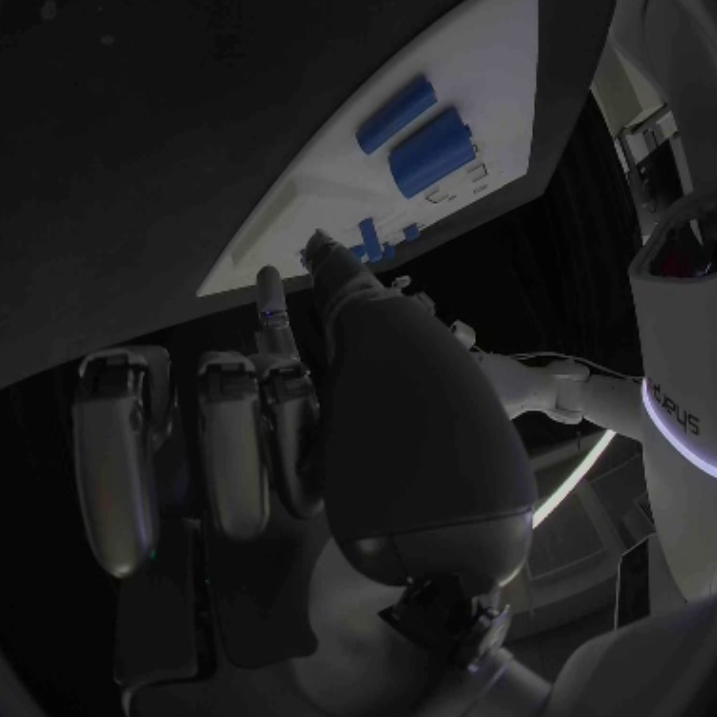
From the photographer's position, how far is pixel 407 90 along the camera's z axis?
111 millimetres

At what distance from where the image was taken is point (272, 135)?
4.79 inches

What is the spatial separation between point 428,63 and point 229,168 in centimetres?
12.7

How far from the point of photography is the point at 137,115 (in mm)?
62

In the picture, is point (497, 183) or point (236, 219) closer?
point (236, 219)

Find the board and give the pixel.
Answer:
(385,213)

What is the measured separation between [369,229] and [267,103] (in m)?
0.183

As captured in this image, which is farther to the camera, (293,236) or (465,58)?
(293,236)

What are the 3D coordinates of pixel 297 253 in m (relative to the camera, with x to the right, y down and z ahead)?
(-0.074, -0.102, 0.297)

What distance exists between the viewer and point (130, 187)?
9.3 cm

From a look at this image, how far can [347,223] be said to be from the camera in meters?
0.266

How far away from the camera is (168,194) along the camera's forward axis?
0.386 feet

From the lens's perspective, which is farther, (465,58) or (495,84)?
(495,84)

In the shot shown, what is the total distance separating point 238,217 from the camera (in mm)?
188

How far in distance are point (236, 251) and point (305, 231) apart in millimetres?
68

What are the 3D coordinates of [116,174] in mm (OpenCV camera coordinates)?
(-122, -73, 79)

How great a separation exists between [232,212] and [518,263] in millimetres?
1978

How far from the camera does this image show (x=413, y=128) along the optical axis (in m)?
0.152
